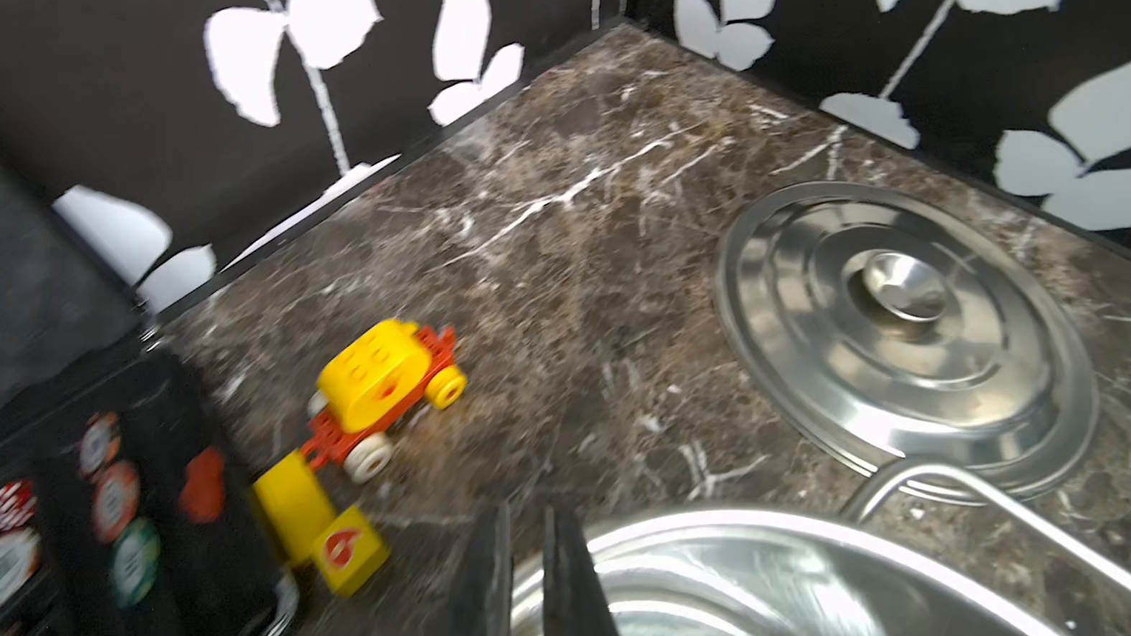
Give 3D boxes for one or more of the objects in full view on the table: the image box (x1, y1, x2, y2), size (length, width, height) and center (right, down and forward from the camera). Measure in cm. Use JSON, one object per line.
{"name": "yellow toy block", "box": [313, 506, 390, 597], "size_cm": [3.2, 3.1, 3.1], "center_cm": [-12.2, 12.5, 28.9]}
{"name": "silver metal lid", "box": [717, 182, 1097, 497], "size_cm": [25.2, 24.1, 3.0], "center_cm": [25.6, -1.8, 39.5]}

